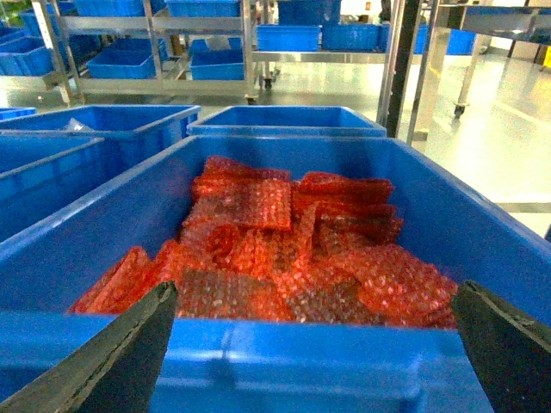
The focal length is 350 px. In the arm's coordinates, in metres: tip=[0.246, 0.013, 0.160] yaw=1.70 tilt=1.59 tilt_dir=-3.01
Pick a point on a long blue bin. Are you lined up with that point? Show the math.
Long blue bin: pixel (225, 366)
Where the gripper would land, going straight down: (306, 396)
Offset right in the image ≈ -0.030 m
Offset up in the image ≈ 0.007 m
Image right, in the arm's axes = (cos(yaw), sin(yaw)) = (cos(1.70), sin(1.70)) = (-0.129, 0.992)
Image up, in the arm's axes = (-sin(yaw), cos(yaw)) = (-0.992, -0.129)
Move = offset right · image right + offset up · image up = -0.030 · (-0.129, 0.992) + 0.007 · (-0.992, -0.129) = (-0.003, -0.031) m
Goal = tip + move = (0.246, 0.013) + (-0.003, -0.031) = (0.243, -0.018) m
Length of the move = √((-0.003)² + (-0.031)²) = 0.031 m
Lined up (within 0.02 m)? 0.031 ≥ 0.02, so no
